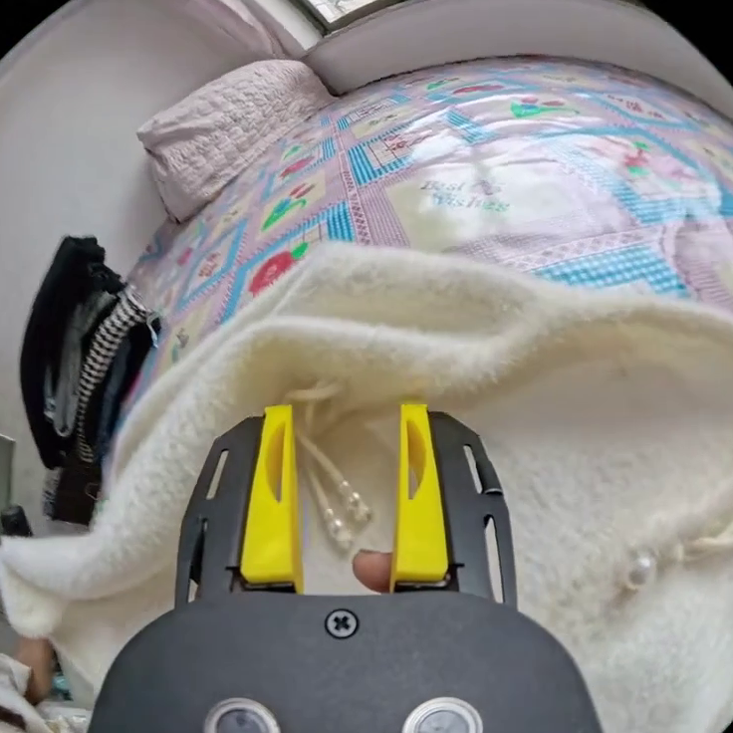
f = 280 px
<question>Depth reading at the spot at (x=545, y=584)? Reply in plain English.</question>
<answer>Depth: 3.5 inches.</answer>
<question>Report the depth value at the spot at (x=263, y=552). Reply in plain English.</question>
<answer>Estimated at 2.2 inches.</answer>
<question>how much further back is the spot at (x=560, y=278) compared to the spot at (x=211, y=522)
Reply in plain English.</question>
<answer>About 4.5 inches.</answer>
<question>What's the depth of the spot at (x=193, y=265) in this frame? Reply in plain English.</question>
<answer>Roughly 27.3 inches from the viewpoint.</answer>
<question>Distance, the spot at (x=193, y=265) to the spot at (x=560, y=278)? Reply in plain English.</question>
<answer>It comes to 33.3 inches.</answer>
<question>Is the spot at (x=259, y=226) nearer to the camera than the spot at (x=132, y=217), or the other way round? Reply in plain English.</question>
<answer>The nearer one is the spot at (x=259, y=226).</answer>
<question>The spot at (x=132, y=217) to the spot at (x=259, y=226), how far? Reply in plain English.</question>
<answer>That's roughly 60.2 inches.</answer>
